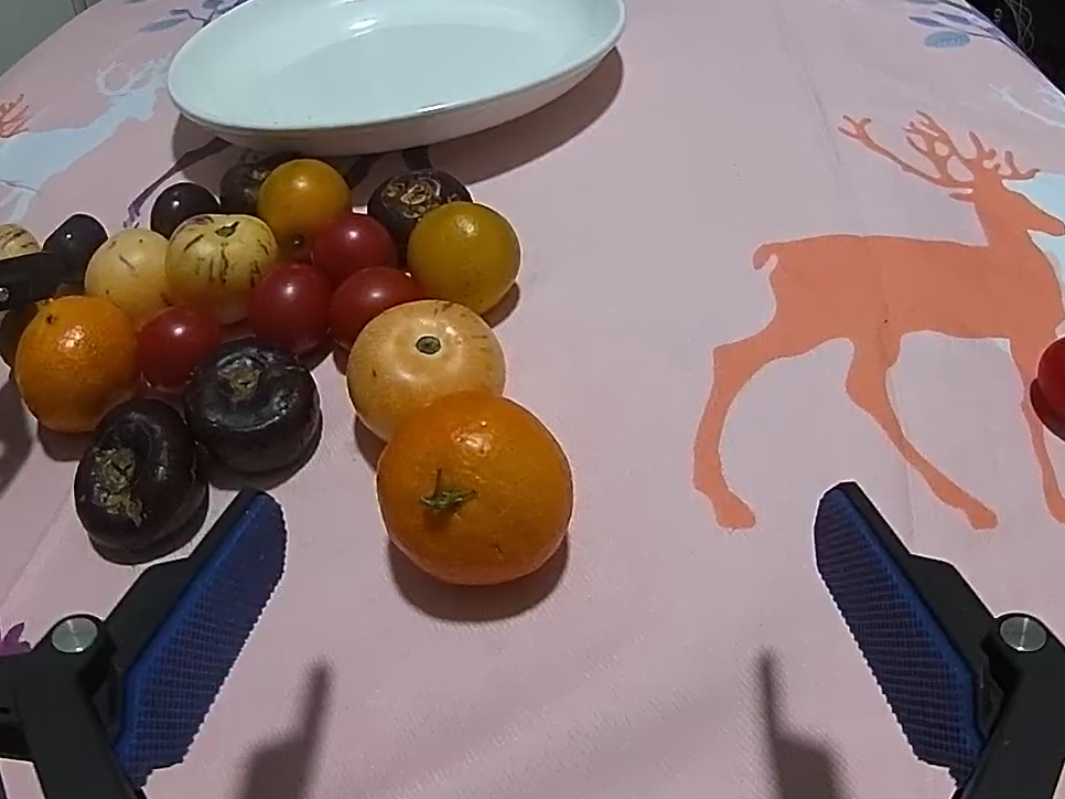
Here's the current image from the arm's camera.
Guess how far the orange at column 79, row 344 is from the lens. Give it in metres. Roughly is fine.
0.17 metres

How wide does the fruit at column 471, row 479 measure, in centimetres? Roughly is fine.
4 centimetres

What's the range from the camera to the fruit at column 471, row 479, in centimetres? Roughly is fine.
14 centimetres

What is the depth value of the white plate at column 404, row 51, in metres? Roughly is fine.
0.38 metres

